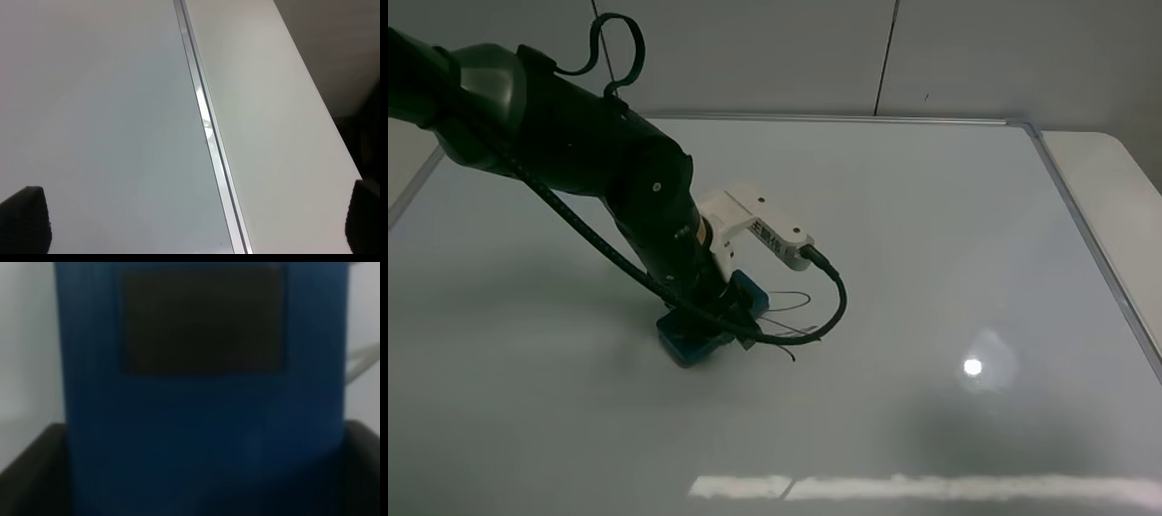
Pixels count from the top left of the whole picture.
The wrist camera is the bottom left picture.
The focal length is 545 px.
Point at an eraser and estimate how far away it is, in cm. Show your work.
Pixel: (202, 349)
Endpoints: (65, 382), (343, 382)
Size in pixels = 343 - 65 = 278 px
Physical size ≈ 4.8 cm
Depth = focal length × physical size / size in pixels = 545 × 4.8 / 278 = 9.4 cm
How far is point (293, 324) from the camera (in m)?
0.09
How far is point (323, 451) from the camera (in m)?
0.10
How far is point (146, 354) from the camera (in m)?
0.09
